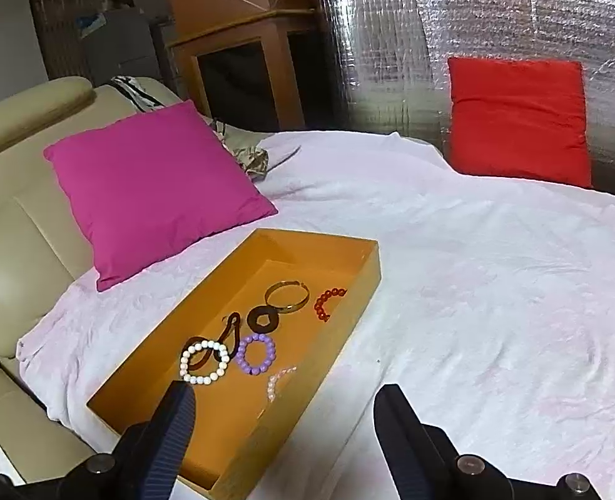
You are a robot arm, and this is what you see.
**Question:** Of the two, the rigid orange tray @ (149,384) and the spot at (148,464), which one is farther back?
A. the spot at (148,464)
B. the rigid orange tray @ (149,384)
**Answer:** B.

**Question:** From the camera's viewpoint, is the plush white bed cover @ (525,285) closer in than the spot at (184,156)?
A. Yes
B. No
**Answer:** A.

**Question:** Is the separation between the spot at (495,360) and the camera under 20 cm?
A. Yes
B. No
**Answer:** B.

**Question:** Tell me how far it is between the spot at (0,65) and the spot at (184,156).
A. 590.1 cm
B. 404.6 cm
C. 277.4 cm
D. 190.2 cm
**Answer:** B.

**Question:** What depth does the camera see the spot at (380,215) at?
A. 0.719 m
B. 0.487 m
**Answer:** A.

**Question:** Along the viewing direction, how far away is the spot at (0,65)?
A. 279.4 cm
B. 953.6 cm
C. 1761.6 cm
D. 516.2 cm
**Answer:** A.

